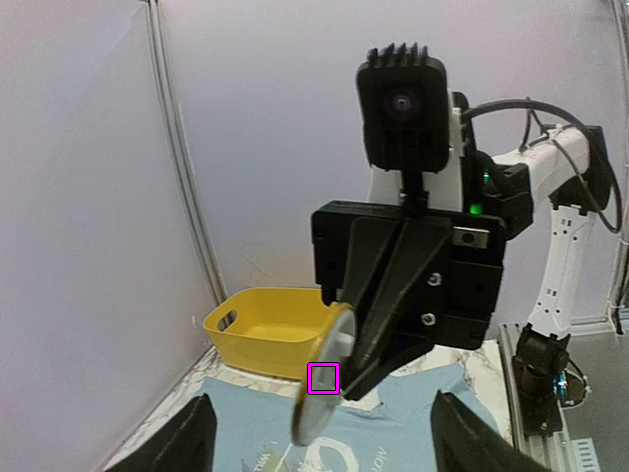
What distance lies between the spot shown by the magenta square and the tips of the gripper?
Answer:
That's about 1.8 cm.
